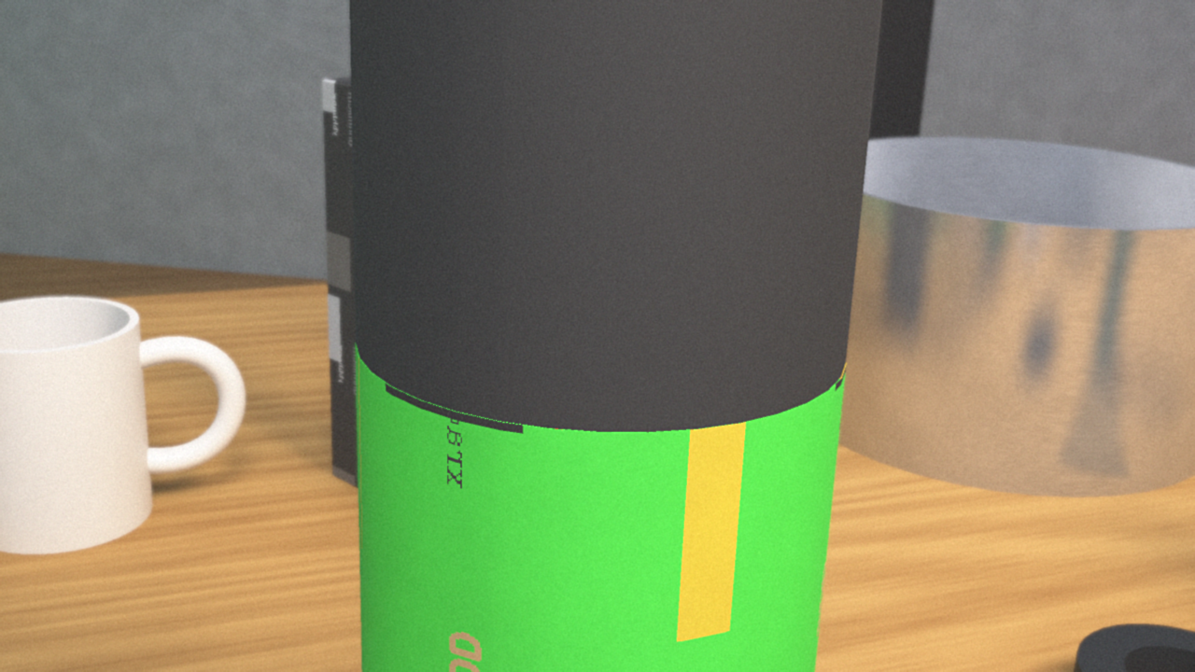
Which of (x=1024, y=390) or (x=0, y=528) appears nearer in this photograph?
(x=0, y=528)

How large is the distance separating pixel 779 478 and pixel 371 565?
0.074 metres

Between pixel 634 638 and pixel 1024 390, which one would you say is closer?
pixel 634 638

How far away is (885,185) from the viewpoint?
70.4 centimetres

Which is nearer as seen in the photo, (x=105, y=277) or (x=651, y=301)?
(x=651, y=301)

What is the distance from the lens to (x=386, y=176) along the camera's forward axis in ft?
0.687

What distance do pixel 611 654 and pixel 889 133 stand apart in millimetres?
1254

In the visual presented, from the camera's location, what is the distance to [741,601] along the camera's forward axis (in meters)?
0.222

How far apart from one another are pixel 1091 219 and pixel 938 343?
0.195 meters

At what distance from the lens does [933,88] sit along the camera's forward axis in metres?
3.059

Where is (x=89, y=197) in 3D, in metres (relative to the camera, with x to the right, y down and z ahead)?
(-1.304, -0.356, 3.470)

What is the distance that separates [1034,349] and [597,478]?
1.241ft

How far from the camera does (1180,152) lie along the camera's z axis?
301.8 centimetres

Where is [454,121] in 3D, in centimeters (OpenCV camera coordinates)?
(-2.1, -3.1, 19.6)

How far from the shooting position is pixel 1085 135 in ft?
9.972

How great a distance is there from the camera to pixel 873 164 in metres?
0.696

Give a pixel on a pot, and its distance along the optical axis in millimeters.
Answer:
[1024,317], 538 millimeters

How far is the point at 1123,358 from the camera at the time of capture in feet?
1.779
